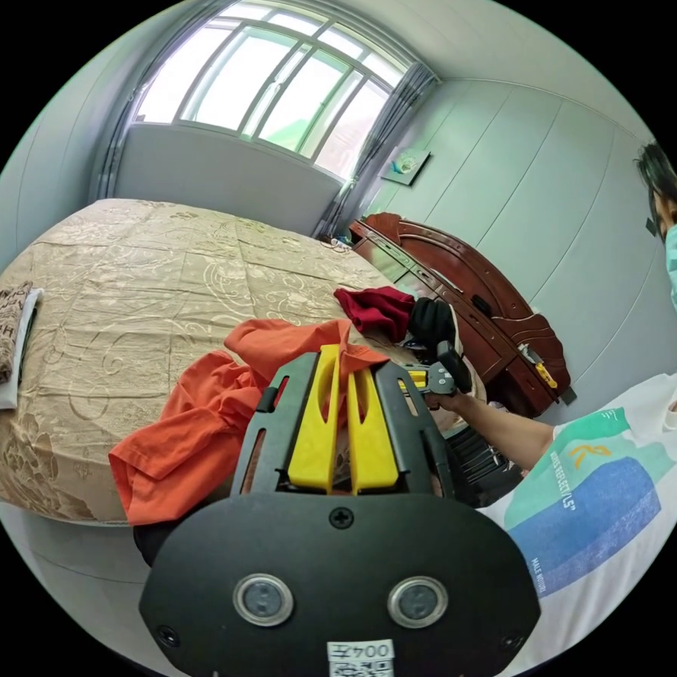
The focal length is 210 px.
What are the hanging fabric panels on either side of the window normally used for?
They are curtains, used to block light and give privacy.
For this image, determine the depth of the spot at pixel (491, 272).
4.5 feet.
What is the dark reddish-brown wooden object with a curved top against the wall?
It is the headboard of a bed.
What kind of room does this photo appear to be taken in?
It appears to be taken in a bedroom.
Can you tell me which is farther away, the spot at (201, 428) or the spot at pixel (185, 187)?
The spot at pixel (185, 187).
